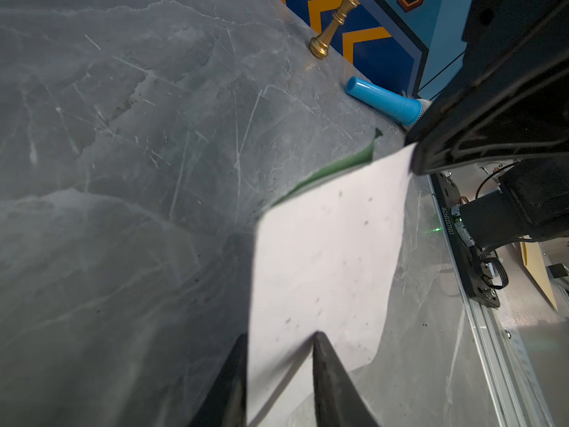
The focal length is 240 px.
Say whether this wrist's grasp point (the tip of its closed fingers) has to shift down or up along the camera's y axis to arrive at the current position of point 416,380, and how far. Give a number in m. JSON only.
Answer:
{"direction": "down", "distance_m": 0.073}

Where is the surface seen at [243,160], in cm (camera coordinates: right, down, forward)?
(-3.1, -3.7, 17.9)

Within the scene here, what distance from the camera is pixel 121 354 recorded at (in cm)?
9.9

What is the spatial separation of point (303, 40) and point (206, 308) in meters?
0.351

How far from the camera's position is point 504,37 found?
8.4 centimetres

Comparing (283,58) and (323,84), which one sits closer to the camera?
(283,58)

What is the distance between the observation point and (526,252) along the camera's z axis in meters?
0.509

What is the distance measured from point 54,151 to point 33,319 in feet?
0.237

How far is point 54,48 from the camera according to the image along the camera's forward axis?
0.135 m

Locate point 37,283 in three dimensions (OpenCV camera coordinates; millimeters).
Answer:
(-97, 26, 94)

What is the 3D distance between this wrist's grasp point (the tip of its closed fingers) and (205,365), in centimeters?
4.5

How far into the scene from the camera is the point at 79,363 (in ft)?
0.300

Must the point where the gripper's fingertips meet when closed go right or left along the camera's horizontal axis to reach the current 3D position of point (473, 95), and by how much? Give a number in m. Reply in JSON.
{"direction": "right", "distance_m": 0.068}

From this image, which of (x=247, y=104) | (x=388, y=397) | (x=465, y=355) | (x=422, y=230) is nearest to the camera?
(x=388, y=397)

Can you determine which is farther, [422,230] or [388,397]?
[422,230]

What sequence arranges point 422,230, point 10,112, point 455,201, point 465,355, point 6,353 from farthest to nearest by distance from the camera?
point 455,201
point 422,230
point 465,355
point 10,112
point 6,353

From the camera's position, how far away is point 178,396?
10.4 cm

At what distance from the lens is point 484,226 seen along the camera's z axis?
0.319 m

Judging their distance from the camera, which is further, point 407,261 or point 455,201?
point 455,201

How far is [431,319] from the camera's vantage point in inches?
9.14

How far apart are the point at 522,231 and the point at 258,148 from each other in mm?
333

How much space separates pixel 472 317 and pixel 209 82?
36.4cm

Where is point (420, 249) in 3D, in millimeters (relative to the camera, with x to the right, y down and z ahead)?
(156, 39, 275)

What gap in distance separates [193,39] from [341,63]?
0.836 feet

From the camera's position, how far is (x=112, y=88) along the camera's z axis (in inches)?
5.68

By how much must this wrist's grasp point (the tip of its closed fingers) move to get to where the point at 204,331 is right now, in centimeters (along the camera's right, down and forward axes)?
(-4.0, 0.5, 2.3)

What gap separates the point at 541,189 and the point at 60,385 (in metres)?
0.421
